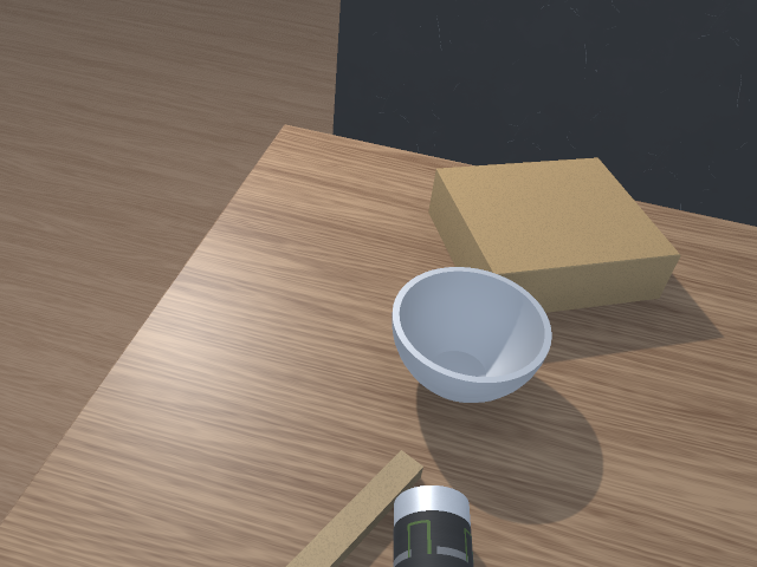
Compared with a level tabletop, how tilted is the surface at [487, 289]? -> 78°
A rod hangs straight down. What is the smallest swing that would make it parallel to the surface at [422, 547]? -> 67°
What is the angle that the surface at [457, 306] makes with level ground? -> 61°
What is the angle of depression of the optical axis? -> 43°
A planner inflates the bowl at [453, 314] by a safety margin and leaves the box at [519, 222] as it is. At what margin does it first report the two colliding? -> 8 mm
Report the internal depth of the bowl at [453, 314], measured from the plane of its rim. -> 53 mm
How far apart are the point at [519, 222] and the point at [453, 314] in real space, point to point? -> 103 mm
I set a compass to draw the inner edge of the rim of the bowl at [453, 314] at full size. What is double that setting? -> 96 mm
